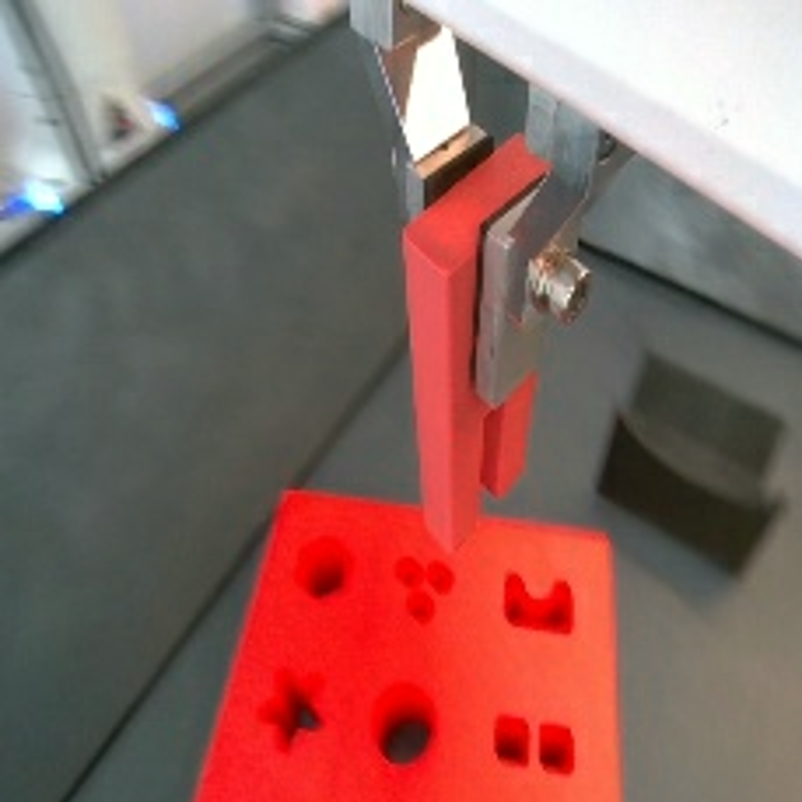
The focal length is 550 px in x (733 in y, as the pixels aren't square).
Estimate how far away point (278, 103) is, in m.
0.46
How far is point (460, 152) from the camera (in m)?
0.13
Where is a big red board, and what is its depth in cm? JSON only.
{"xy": [404, 716], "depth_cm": 34.6}
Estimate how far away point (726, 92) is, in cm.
6.8
